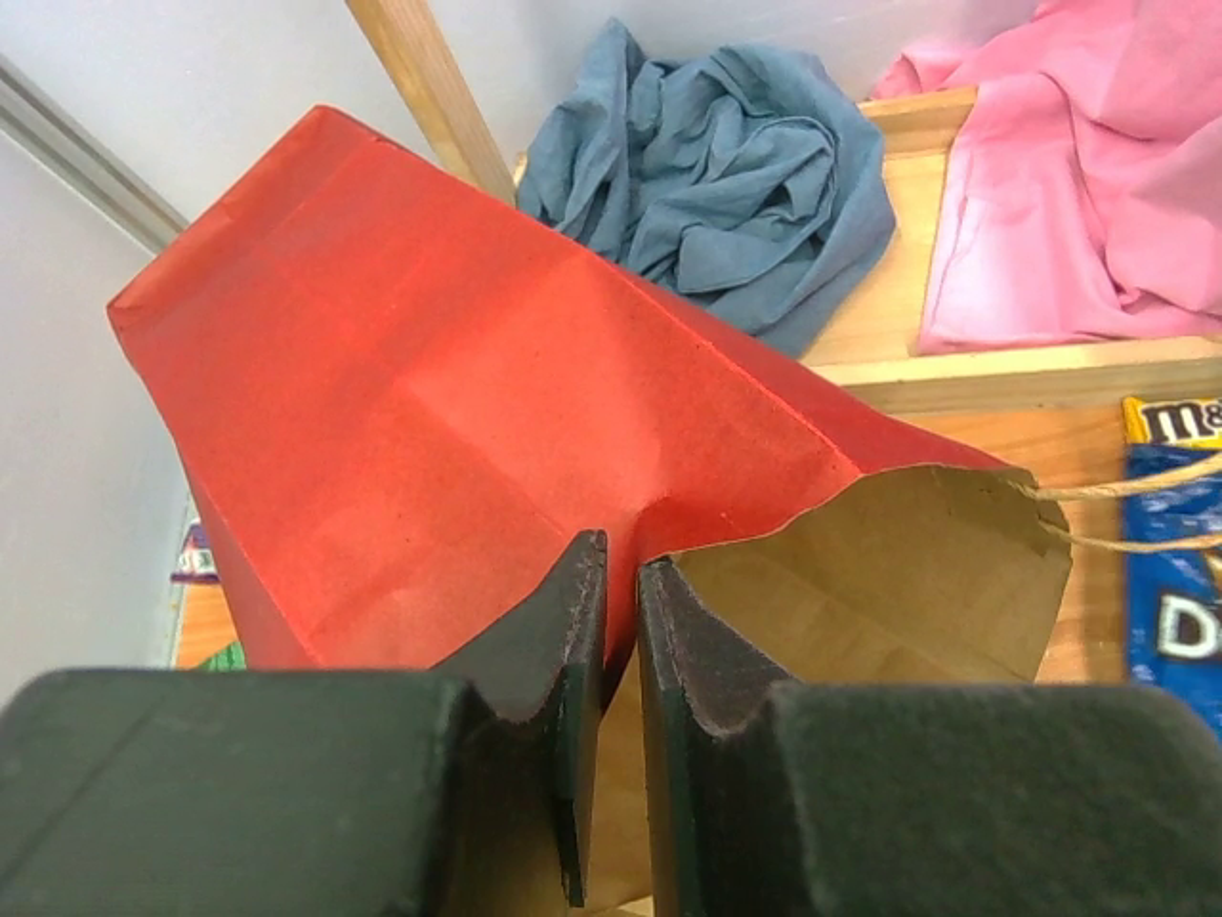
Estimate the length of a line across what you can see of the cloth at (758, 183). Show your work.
Real span ~ 22.7 cm
Edges: (577, 87), (883, 249)
Span in the image = sqrt((883 - 577)**2 + (249 - 87)**2) = 346 px
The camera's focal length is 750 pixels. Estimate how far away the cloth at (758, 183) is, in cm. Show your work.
Depth = focal length * real span / span in the image = 750 * 22.7 / 346 = 49.2 cm
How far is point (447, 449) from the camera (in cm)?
18.5
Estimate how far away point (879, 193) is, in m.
0.476
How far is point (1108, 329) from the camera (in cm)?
45.5
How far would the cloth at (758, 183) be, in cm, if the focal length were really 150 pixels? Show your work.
Depth = focal length * real span / span in the image = 150 * 22.7 / 346 = 9.8 cm
